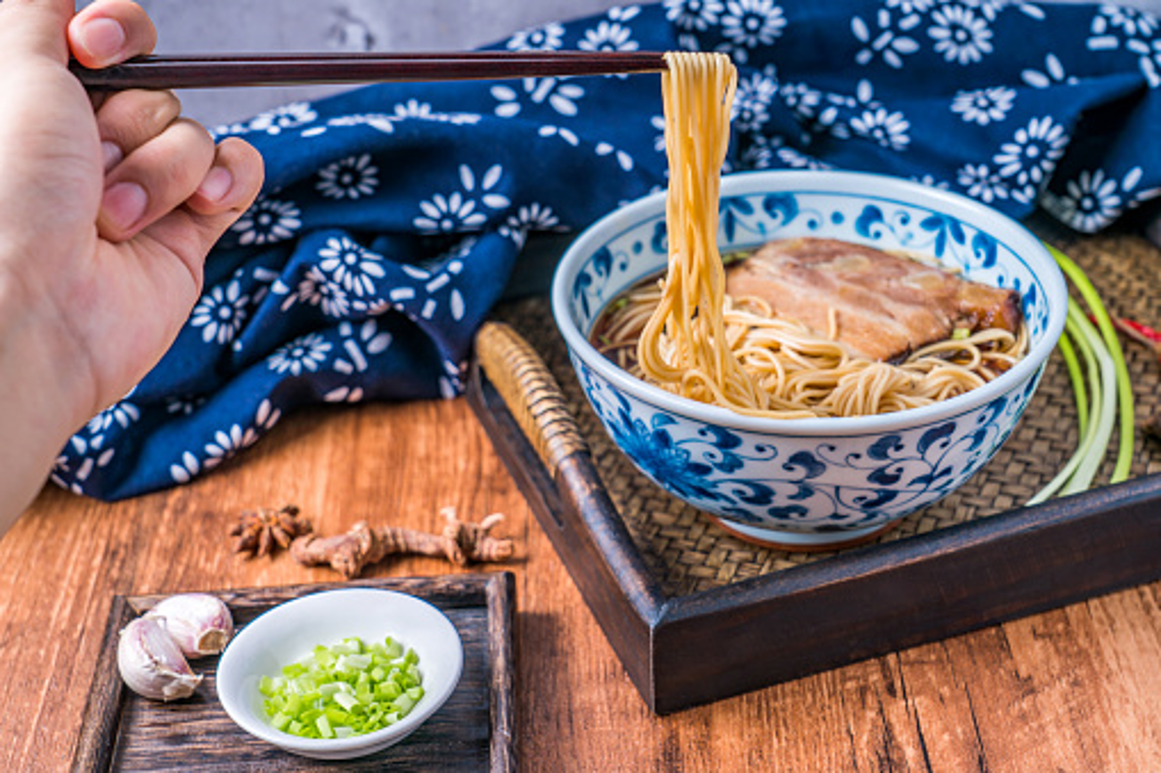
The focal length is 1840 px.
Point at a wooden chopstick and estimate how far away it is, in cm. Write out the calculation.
Pixel: (359, 69)
Opposite edges: (76, 74), (664, 60)
Size in the image = √((664 - 76)² + (74 - 60)²) = 588 px
Physical size ≈ 16.7 cm
Depth = focal length · physical size / size in the image = 1840 · 16.7 / 588 = 52.3 cm
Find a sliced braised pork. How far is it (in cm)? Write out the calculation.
Pixel: (870, 295)
Opposite edges: (726, 270), (1018, 322)
Size in the image = √((1018 - 726)² + (322 - 270)²) = 297 px
Physical size ≈ 10.9 cm
Depth = focal length · physical size / size in the image = 1840 · 10.9 / 297 = 67.5 cm
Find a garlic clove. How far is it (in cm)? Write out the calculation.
Pixel: (195, 623)
Opposite edges: (156, 605), (229, 637)
Size in the image = √((229 - 156)² + (637 - 605)²) = 80 px
Physical size ≈ 2.7 cm
Depth = focal length · physical size / size in the image = 1840 · 2.7 / 80 = 62.1 cm
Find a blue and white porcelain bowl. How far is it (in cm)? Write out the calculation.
Pixel: (813, 450)
Opposite edges: (580, 381), (1059, 336)
Size in the image = √((1059 - 580)² + (381 - 336)²) = 481 px
Physical size ≈ 16.0 cm
Depth = focal length · physical size / size in the image = 1840 · 16.0 / 481 = 61.2 cm
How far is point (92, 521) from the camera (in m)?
0.701
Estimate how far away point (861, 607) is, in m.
0.603
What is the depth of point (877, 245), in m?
0.715
